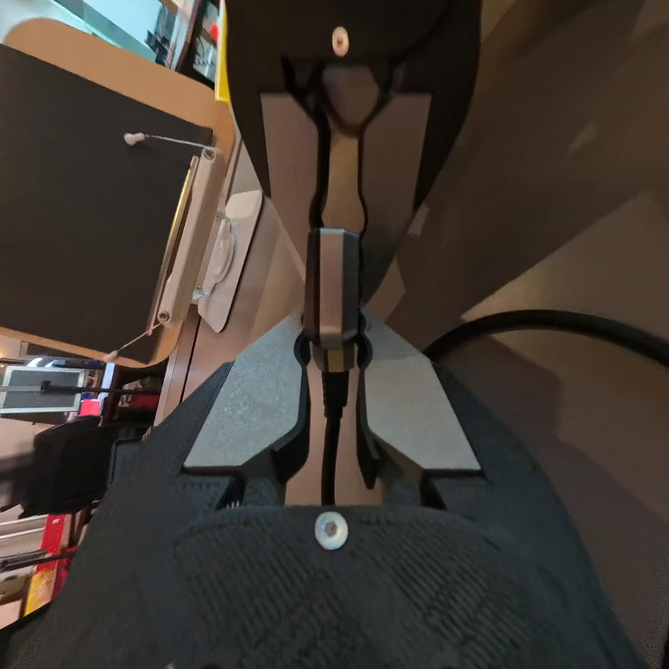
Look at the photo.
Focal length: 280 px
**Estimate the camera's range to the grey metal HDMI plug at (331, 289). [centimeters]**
about 9.0 cm

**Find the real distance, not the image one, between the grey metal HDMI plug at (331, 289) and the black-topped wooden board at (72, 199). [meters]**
about 0.393 m

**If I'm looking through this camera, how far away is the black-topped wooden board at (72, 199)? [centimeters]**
about 31.5 cm

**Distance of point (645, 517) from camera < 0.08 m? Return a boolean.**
false

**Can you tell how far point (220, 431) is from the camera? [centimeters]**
about 7.2 cm

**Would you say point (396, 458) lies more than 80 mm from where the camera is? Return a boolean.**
false

